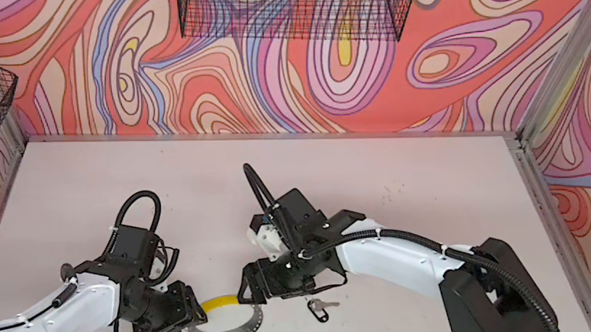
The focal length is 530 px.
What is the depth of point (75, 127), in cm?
126.4
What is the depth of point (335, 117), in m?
1.259
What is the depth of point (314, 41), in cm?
111.2
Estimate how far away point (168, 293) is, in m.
0.833
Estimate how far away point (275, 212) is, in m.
0.808
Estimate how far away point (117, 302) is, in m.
0.652
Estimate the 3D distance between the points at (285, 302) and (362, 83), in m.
0.527
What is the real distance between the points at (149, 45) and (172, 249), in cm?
47.7
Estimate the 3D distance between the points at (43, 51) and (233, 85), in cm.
40.2
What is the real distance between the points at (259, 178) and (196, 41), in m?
0.434
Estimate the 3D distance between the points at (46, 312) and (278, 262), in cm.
40.0
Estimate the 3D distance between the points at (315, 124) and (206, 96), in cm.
26.8
